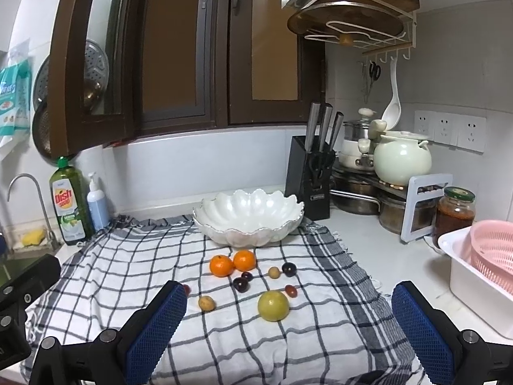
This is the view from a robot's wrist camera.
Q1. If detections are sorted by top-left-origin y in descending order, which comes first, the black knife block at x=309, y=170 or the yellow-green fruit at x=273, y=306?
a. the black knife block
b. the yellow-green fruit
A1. b

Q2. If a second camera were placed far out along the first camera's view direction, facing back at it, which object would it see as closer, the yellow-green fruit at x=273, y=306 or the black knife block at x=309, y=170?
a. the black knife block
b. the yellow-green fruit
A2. a

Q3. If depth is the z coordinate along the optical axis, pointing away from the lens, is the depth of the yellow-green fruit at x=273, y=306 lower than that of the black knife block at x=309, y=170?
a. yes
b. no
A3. a

